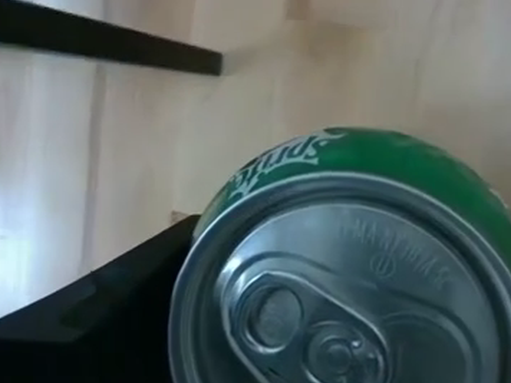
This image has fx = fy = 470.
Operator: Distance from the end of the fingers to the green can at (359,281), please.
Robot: 1.4 in.
